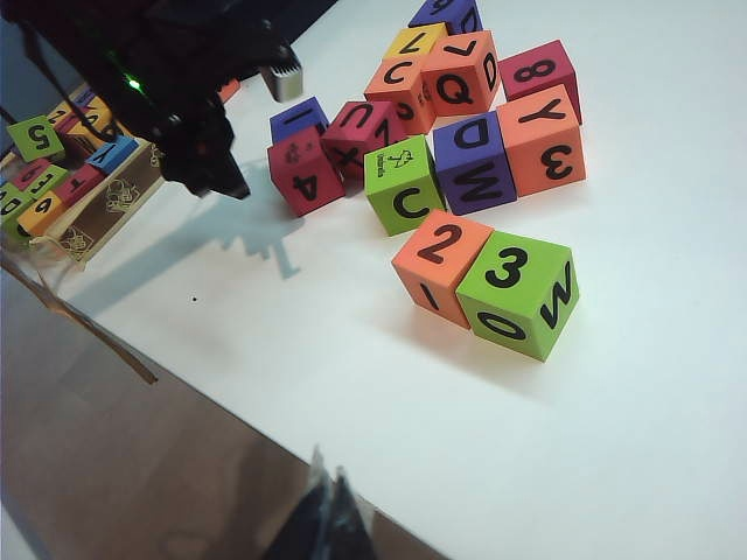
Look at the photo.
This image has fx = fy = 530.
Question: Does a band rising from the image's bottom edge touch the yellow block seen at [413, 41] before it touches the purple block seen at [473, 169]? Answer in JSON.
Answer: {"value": "no"}

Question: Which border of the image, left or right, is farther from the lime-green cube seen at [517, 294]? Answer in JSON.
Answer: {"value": "left"}

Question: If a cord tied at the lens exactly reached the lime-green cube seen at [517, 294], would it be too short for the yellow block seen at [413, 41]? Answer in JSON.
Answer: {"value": "yes"}

